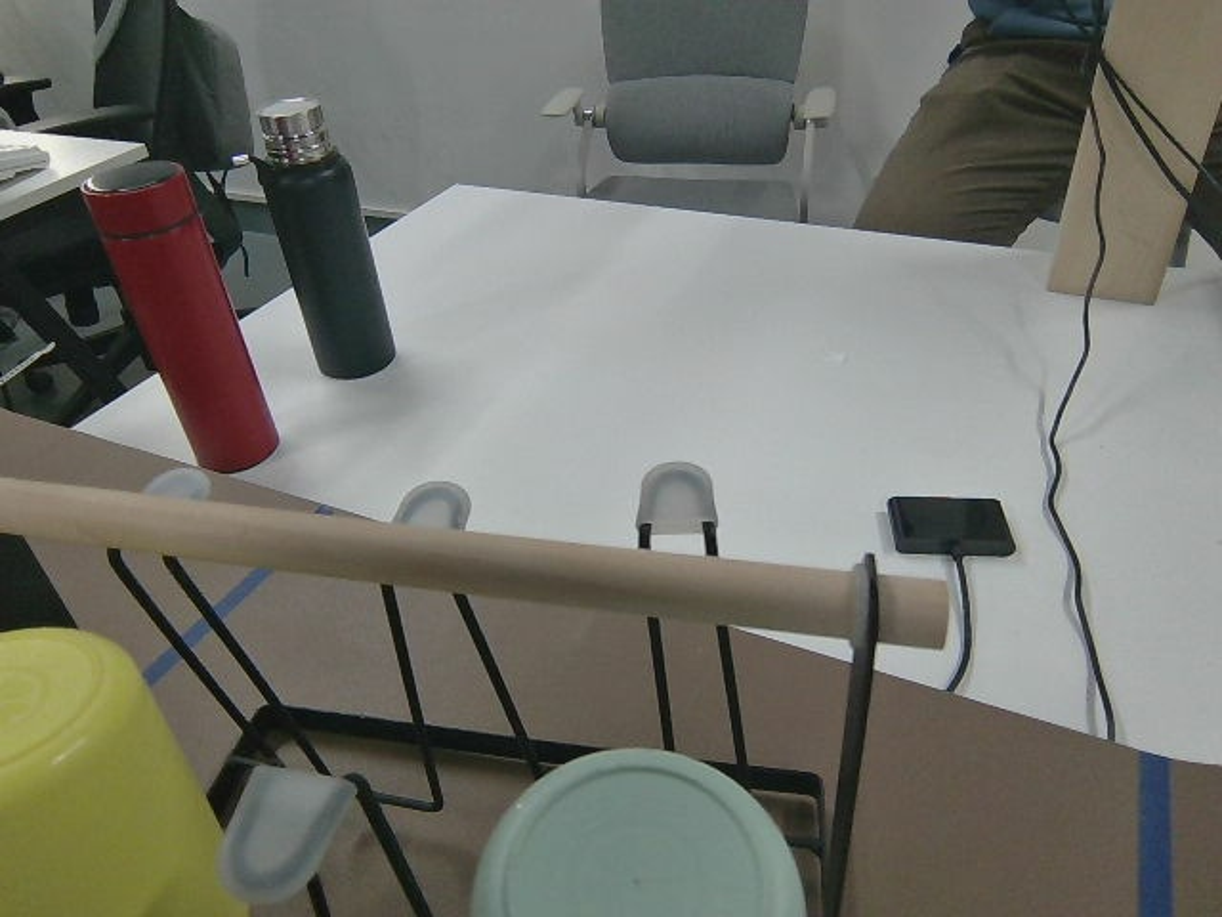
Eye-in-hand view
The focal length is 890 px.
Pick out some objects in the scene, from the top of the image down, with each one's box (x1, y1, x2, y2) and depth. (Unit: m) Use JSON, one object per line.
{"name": "gray office chair", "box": [542, 0, 834, 222], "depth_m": 1.966}
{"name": "wooden board", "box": [1048, 0, 1222, 304], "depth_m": 0.707}
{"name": "black backpack", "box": [153, 4, 254, 172], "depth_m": 2.001}
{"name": "dark green water bottle", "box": [256, 97, 395, 378], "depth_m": 0.688}
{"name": "red thermos bottle", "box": [82, 160, 279, 472], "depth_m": 0.566}
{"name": "small black electronic device", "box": [888, 497, 1016, 556], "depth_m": 0.582}
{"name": "yellow cup", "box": [0, 629, 248, 917], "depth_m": 0.183}

